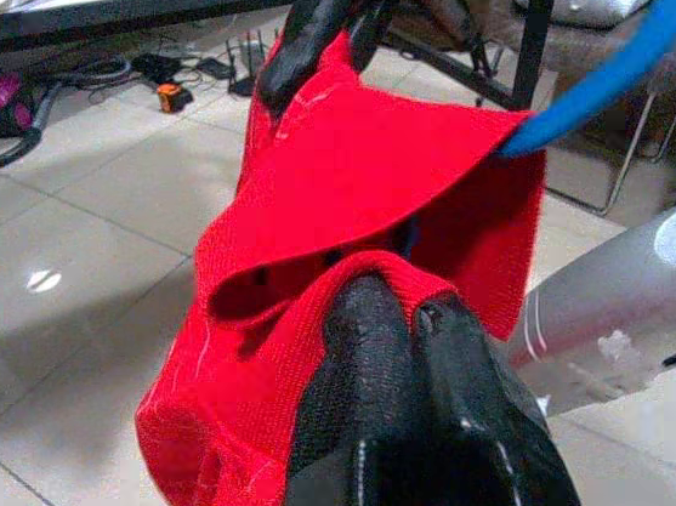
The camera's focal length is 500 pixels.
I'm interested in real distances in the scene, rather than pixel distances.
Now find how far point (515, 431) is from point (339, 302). The distance is about 3.4 cm.
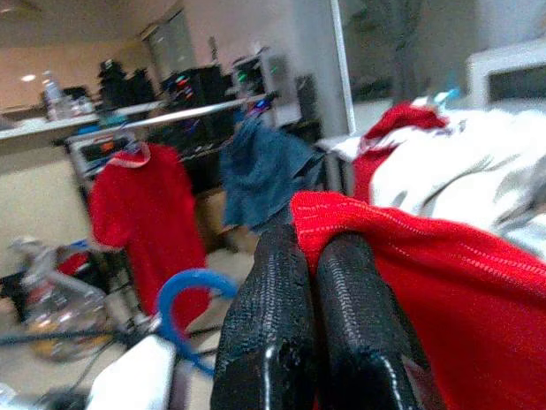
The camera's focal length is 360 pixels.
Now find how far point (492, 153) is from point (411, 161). The distance is about 13.1 cm.
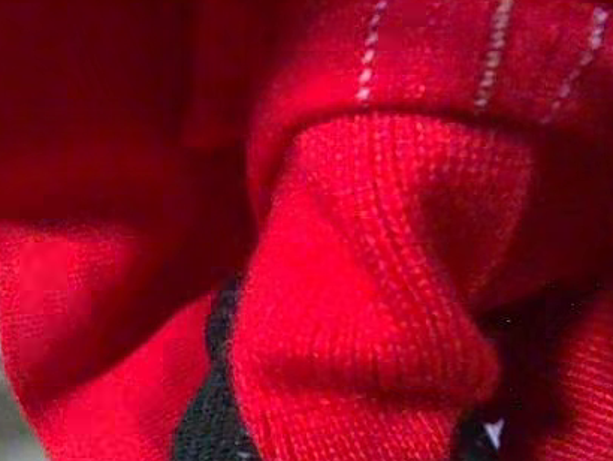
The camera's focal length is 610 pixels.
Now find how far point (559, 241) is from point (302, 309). The distance is about 2.9 cm.
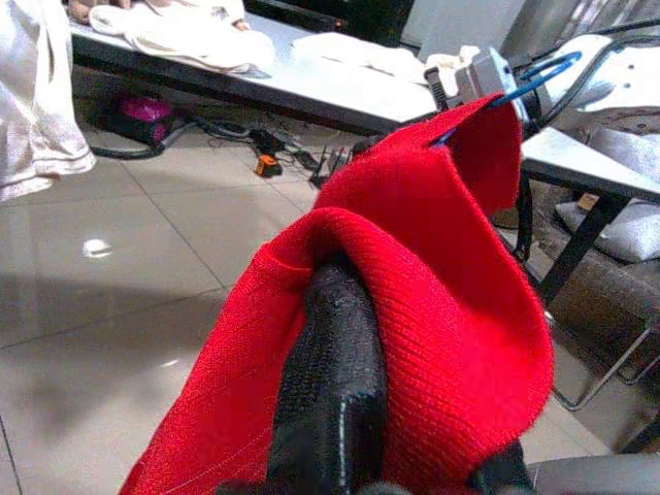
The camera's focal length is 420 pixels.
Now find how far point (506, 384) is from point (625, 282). The distance is about 122.4 cm.
